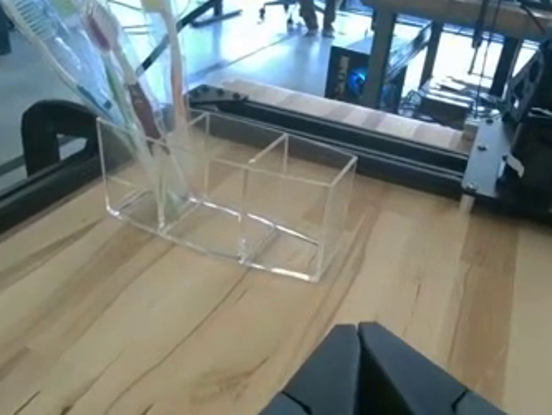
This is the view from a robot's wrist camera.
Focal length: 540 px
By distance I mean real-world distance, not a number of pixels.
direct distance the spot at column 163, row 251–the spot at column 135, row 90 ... 11.6 cm
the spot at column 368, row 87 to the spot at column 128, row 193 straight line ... 159.2 cm
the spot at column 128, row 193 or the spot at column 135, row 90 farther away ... the spot at column 128, row 193
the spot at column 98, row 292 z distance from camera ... 35.4 cm
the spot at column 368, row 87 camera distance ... 190.6 cm
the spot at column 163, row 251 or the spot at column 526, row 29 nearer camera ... the spot at column 163, row 251
